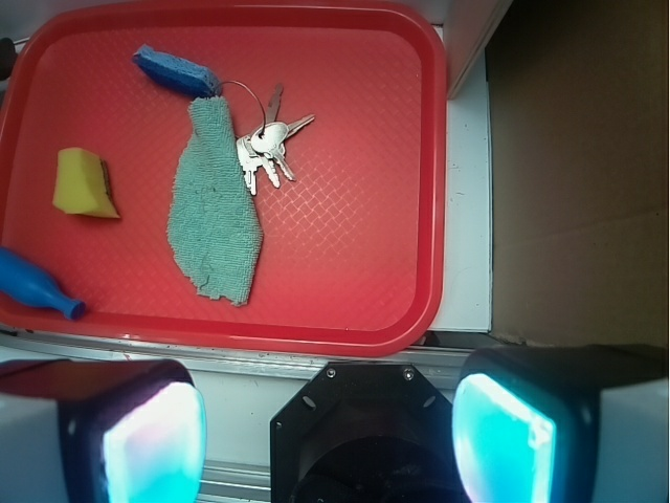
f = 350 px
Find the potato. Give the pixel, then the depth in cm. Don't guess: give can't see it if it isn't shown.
can't see it
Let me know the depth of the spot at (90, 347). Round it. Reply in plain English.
29 cm.
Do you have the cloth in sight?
yes
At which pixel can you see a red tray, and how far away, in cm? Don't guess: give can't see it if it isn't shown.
(424, 210), 29 cm
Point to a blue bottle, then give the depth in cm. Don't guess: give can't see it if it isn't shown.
(37, 283), 27 cm
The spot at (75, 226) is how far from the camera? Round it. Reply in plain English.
Roughly 30 cm from the viewpoint.
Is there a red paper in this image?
no
